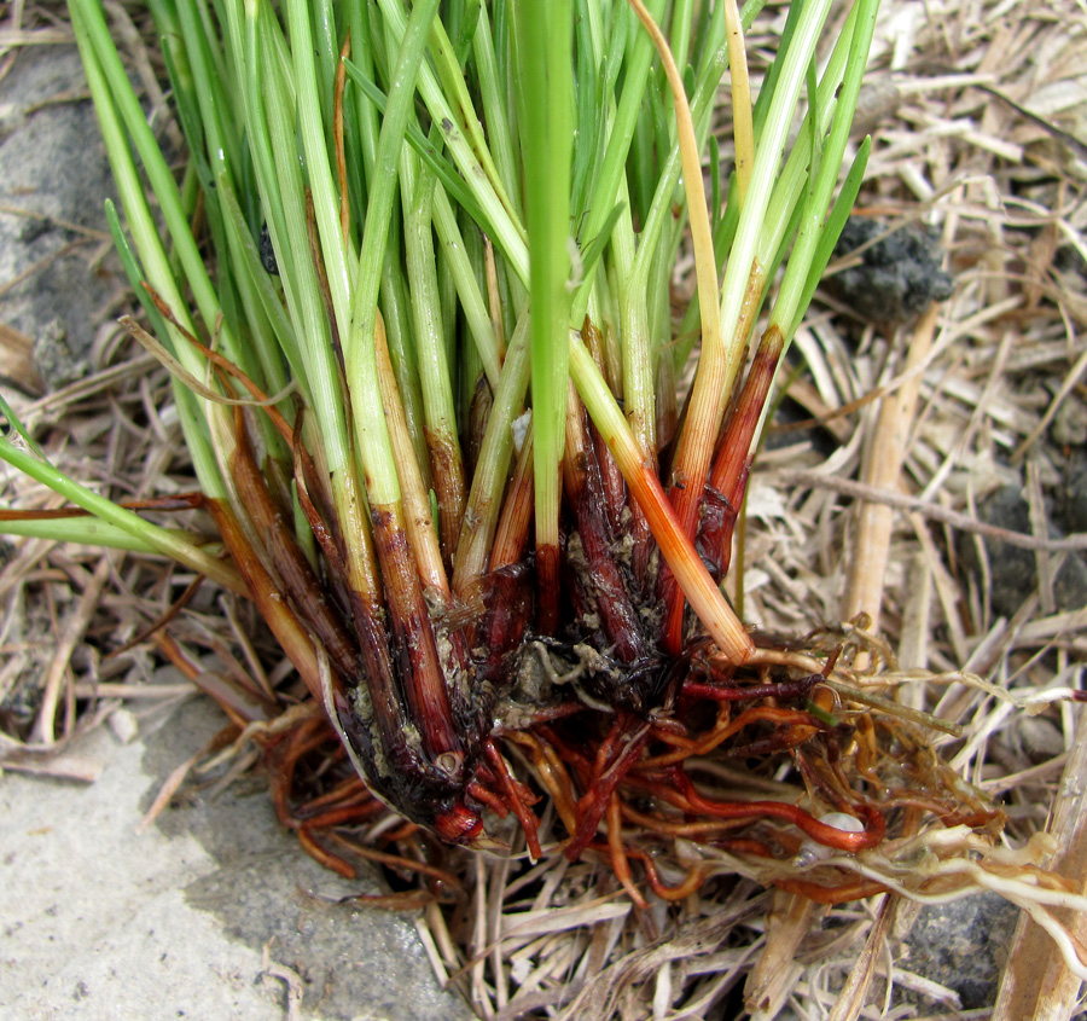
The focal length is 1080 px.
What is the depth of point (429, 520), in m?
0.138
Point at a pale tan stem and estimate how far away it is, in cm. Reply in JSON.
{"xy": [885, 479], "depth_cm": 17.3}
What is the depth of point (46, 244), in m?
0.175
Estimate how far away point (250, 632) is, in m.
0.168
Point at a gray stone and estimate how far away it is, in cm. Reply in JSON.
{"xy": [963, 946], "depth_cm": 14.9}
